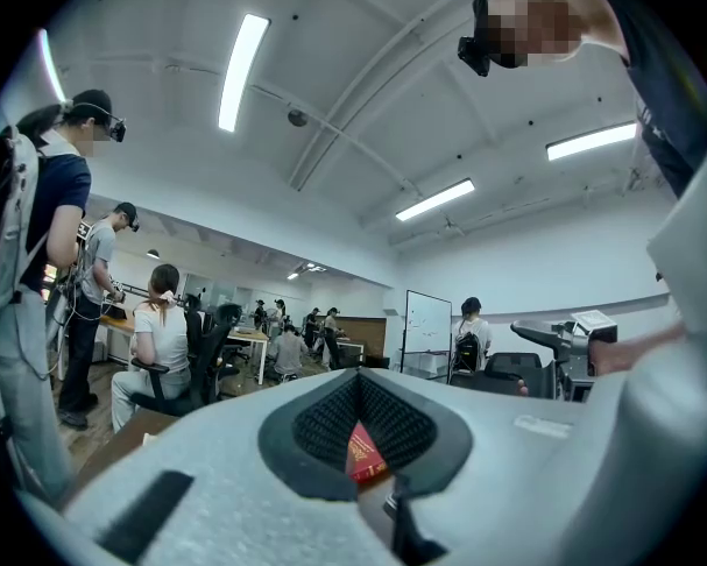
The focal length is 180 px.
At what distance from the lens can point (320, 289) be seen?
18.286 ft

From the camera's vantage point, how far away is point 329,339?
2927 mm

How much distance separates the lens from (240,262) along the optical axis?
454.9 centimetres

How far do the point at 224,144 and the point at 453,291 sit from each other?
4.792 metres

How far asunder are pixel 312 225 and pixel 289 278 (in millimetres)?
2589

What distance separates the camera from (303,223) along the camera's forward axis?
9.705 feet

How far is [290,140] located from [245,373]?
383.1cm

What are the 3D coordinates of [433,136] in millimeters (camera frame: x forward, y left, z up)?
(1762, -1031, 1879)

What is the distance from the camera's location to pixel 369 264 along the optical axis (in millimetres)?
3728

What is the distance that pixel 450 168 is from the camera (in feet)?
6.882

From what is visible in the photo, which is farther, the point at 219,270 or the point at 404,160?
the point at 219,270

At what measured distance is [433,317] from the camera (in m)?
2.660

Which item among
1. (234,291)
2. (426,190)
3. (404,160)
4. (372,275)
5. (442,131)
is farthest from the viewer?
(234,291)

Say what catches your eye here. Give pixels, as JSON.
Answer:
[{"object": "red book", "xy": [366, 450]}]

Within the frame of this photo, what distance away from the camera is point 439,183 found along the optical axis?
2394mm

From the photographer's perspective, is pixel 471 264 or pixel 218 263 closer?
pixel 471 264

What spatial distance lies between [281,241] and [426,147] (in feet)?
8.406

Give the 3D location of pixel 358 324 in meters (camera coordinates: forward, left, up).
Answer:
(5.081, -0.139, -1.220)
